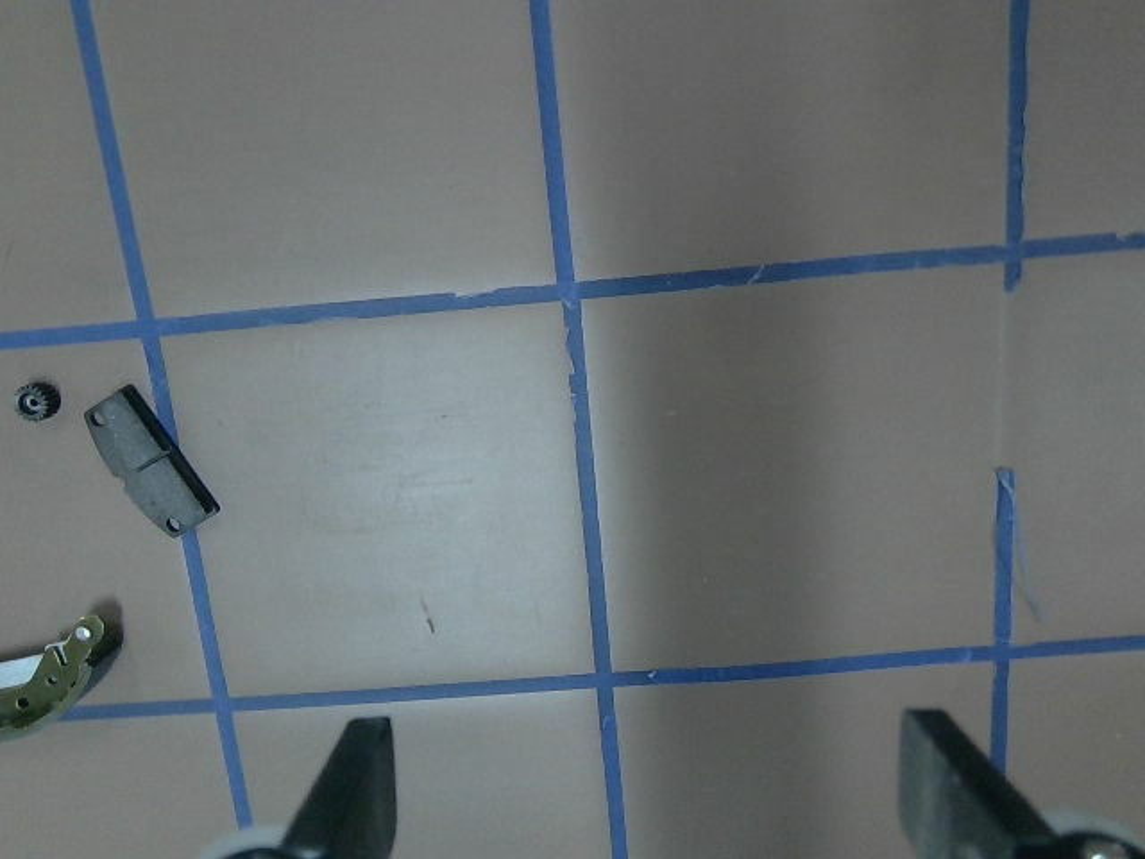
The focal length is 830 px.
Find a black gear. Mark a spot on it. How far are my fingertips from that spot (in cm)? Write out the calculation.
Where the fingertips would meet: pixel (641, 729), depth ≈ 16.0 cm
Black gear: pixel (38, 398), depth ≈ 47.9 cm
Ahead = object depth − fingertip depth = 47.9 − 16.0 = 31.9 cm
Right of the fingertips ≈ -32.7 cm
Down from the fingertips ≈ -7.6 cm
Distance = √(ahead² + right² + down²) = √(31.9² + (-32.7)² + (-7.6)²) = 46.3 cm
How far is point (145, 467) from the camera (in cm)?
48.3
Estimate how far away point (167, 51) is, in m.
0.443
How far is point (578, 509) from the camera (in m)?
0.492
